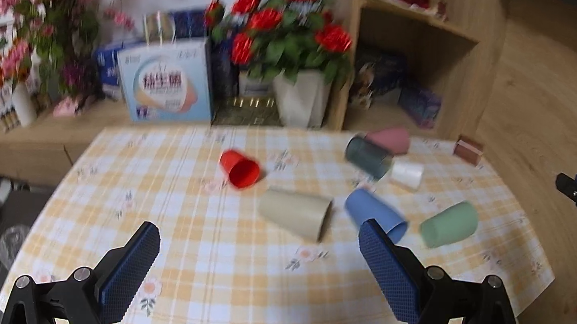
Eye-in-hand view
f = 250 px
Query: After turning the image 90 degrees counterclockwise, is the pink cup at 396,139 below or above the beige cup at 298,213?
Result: Above
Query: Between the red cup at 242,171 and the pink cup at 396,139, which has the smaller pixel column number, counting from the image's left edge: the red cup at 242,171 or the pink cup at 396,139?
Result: The red cup
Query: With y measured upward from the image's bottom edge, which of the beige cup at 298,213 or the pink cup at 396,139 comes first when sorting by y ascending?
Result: The beige cup
